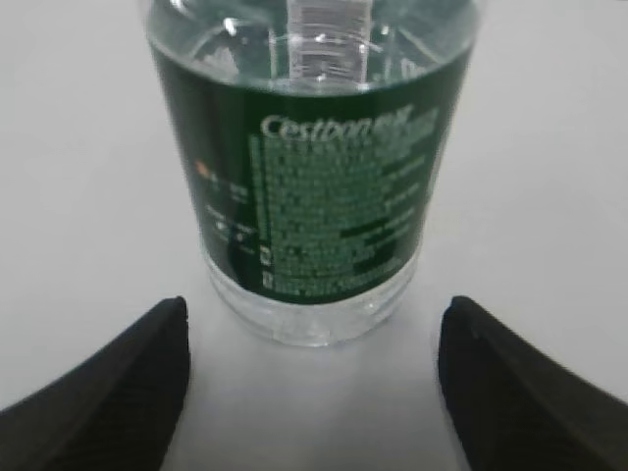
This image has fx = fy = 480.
1. From the tips of the fingers, how far is it to the bottle @ (312, 107)? Measure in millimetres. Reply in plain English.
Looks like 66 millimetres.
